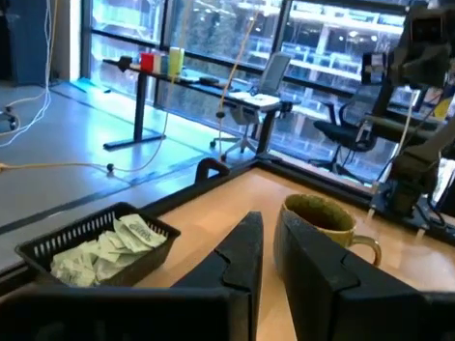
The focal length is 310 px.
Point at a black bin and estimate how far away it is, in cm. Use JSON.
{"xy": [37, 250], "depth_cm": 35.4}
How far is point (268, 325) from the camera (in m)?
0.373
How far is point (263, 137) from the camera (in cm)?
240.5
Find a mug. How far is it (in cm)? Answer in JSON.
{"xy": [321, 212], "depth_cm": 46.9}
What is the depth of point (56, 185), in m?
2.166
